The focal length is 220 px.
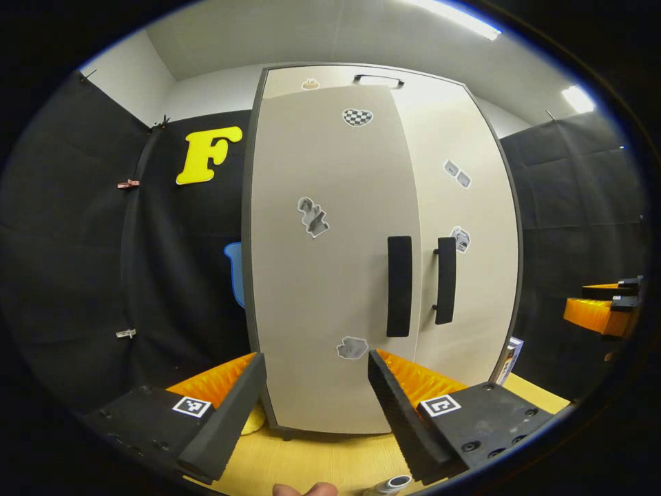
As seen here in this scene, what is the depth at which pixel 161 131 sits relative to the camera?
718 mm

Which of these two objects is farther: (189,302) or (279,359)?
(189,302)

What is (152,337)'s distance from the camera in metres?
0.632

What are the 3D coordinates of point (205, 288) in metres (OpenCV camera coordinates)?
(-0.483, 0.177, 0.743)

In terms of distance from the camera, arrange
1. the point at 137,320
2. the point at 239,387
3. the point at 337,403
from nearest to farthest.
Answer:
the point at 239,387 → the point at 337,403 → the point at 137,320

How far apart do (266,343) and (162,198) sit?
83.9 cm

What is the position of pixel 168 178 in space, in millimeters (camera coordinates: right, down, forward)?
(-703, -355, 728)

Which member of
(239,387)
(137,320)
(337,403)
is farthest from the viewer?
(137,320)

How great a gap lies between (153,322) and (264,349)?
0.733m

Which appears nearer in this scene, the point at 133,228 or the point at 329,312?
the point at 329,312

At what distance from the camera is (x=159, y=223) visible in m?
0.700

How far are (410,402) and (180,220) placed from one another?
946 millimetres

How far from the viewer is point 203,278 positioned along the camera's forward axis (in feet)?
2.444

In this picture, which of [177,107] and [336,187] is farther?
[177,107]

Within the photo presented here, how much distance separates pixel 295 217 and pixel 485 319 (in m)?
0.403

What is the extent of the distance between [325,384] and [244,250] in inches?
11.38

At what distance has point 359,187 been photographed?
318 millimetres

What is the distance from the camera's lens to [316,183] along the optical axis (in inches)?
12.65

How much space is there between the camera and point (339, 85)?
355 millimetres

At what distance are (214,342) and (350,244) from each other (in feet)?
2.563

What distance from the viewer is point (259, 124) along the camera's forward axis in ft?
1.090

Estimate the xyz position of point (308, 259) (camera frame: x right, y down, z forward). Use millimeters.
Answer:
(-31, 19, 316)

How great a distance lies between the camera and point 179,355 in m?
0.673
